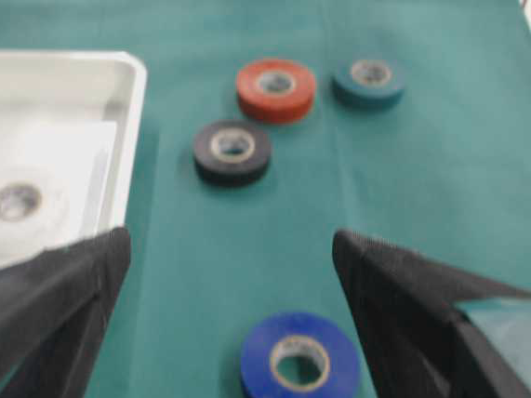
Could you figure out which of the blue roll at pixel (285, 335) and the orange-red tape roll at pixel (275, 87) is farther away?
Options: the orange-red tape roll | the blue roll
the orange-red tape roll

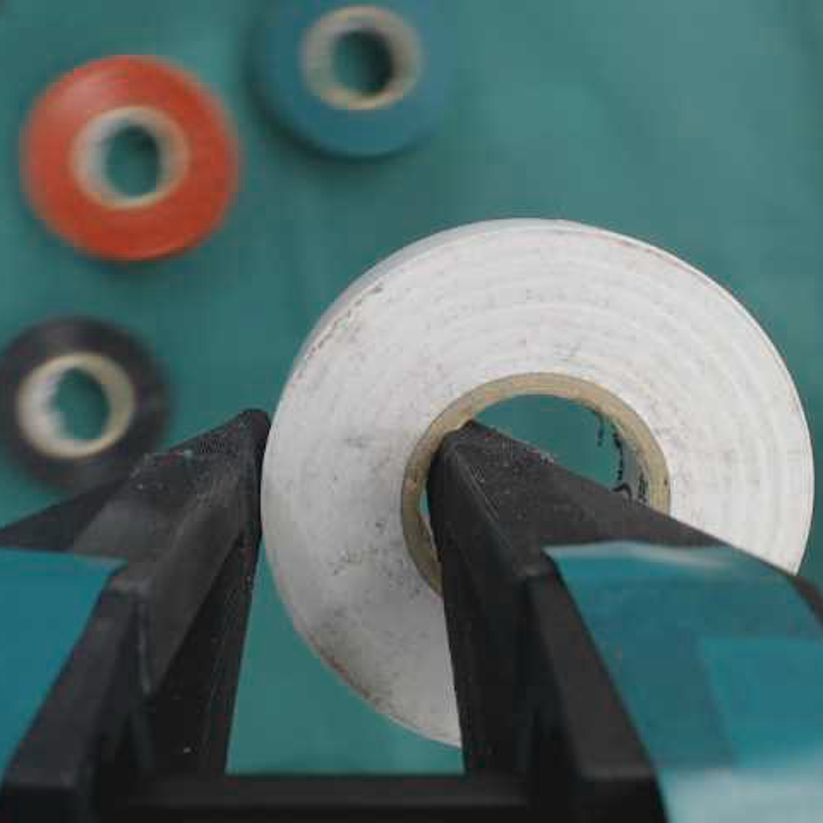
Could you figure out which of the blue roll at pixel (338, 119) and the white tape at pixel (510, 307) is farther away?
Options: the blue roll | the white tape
the blue roll

